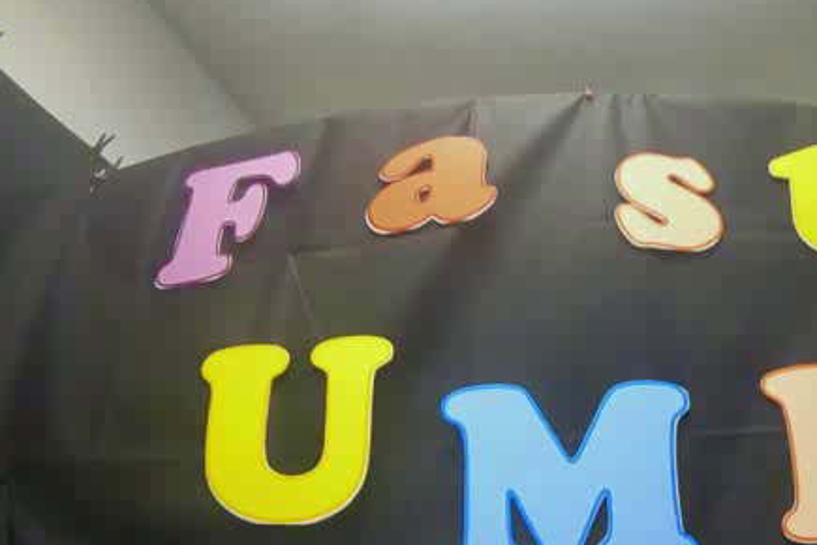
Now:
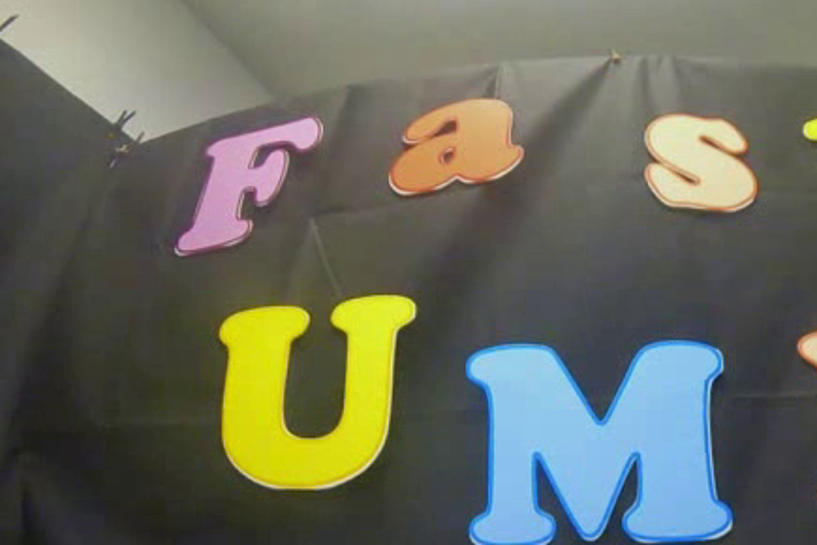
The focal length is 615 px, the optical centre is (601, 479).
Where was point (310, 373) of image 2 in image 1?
[291, 411]
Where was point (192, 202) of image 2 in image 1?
[172, 234]
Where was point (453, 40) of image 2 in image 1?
[428, 67]
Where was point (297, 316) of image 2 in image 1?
[277, 354]
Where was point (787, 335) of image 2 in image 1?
[750, 373]
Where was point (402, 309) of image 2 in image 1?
[380, 349]
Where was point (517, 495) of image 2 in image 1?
[492, 529]
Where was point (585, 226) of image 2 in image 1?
[556, 266]
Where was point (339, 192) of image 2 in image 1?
[317, 229]
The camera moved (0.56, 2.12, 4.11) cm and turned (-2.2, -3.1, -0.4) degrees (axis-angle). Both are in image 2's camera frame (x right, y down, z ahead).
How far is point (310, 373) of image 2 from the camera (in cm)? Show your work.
In image 1: (291, 411)
Lens distortion: too large to triangulate
Depth by eye: about 80.9 cm
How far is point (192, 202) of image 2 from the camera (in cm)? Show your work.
In image 1: (172, 234)
Lens distortion: too large to triangulate
Depth by eye: about 85.1 cm
